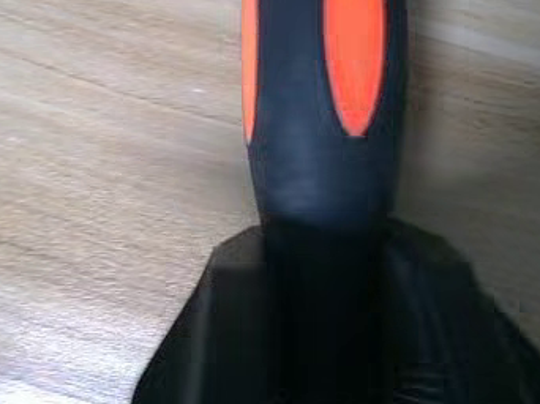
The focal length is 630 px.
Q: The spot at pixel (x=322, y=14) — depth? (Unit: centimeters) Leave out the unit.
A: 8.6
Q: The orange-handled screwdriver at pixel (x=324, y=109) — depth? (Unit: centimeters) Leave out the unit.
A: 8.6
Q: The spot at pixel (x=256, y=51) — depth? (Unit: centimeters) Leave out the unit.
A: 9.2
